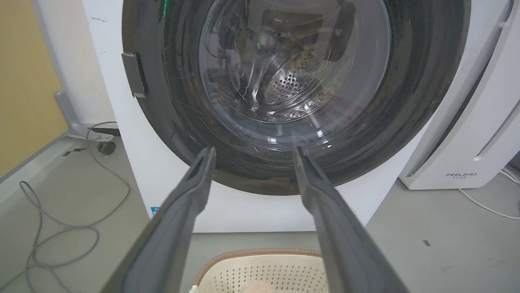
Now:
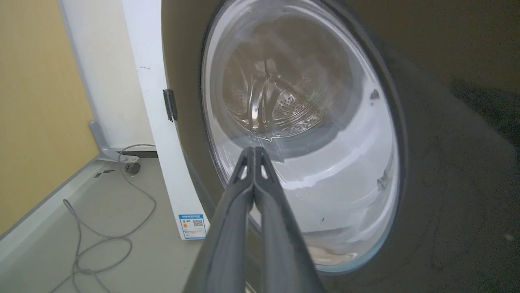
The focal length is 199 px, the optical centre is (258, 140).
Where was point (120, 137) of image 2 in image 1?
[93, 111]
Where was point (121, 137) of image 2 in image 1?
[94, 111]
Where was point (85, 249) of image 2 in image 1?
[44, 239]
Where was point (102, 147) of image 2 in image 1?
[72, 122]
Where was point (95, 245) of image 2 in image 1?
[56, 234]
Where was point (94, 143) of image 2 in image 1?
[62, 117]
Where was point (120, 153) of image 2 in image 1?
[89, 129]
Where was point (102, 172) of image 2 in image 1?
[72, 151]
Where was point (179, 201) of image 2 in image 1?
[151, 193]
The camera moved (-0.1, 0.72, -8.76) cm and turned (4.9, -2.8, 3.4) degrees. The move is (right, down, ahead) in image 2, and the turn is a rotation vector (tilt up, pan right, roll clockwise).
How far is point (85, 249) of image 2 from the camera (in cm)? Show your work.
Same point in image 1: (44, 239)
Lens distortion: too large to triangulate
Depth by eye ≈ 62.1 cm
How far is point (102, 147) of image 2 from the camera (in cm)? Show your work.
Same point in image 1: (72, 122)
Lens distortion: too large to triangulate
Depth by eye ≈ 97.4 cm
